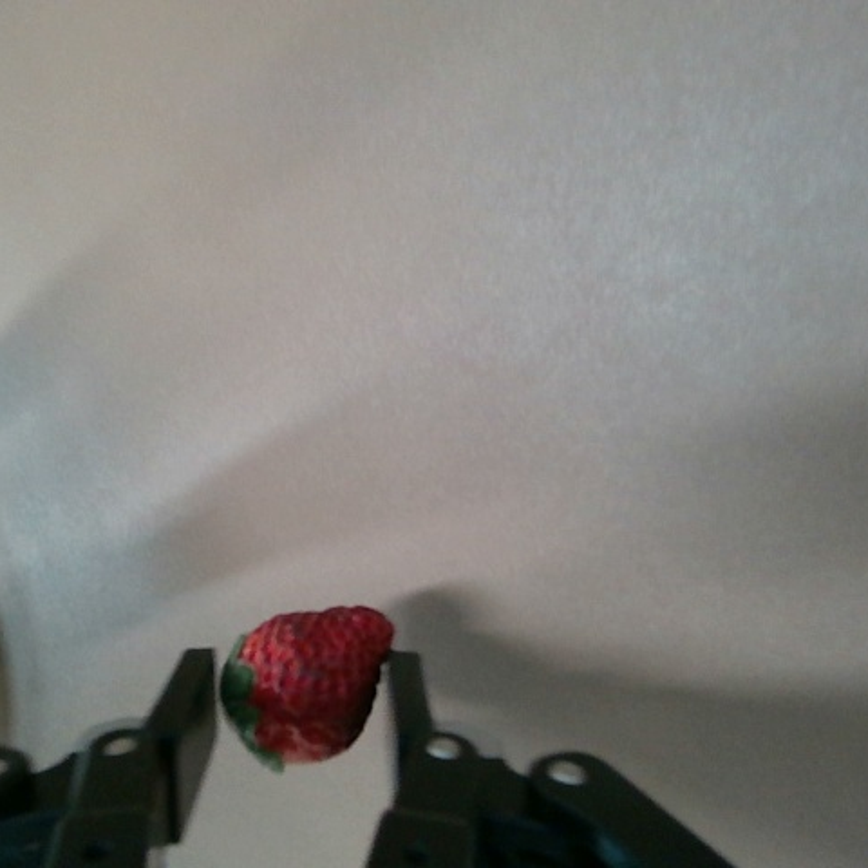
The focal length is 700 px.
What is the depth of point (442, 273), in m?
0.165
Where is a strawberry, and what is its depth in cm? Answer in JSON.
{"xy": [301, 677], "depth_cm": 14.1}
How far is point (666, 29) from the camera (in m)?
0.130
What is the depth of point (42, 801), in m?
0.109
